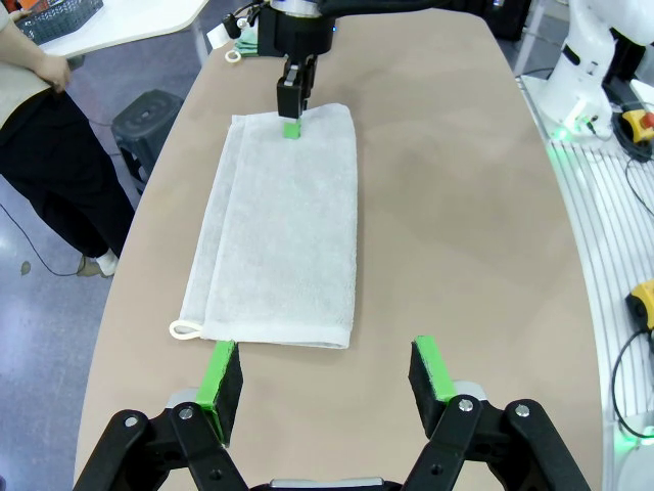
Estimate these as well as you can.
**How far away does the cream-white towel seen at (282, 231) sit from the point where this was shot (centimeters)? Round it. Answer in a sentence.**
The estimated depth of the cream-white towel seen at (282, 231) from the camera is 43 centimeters.

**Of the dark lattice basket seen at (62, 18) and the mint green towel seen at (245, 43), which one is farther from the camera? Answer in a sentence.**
Comparing the dark lattice basket seen at (62, 18) and the mint green towel seen at (245, 43), the more distant object is the dark lattice basket.

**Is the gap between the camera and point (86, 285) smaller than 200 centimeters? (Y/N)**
Y

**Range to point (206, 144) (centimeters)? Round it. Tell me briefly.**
Looking through the camera, point (206, 144) is about 51 centimeters away.

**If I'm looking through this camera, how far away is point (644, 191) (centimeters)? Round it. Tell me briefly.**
Point (644, 191) is at a depth of 63 centimeters.

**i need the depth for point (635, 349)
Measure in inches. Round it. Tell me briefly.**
The z-distance from the camera to point (635, 349) is 18 inches.

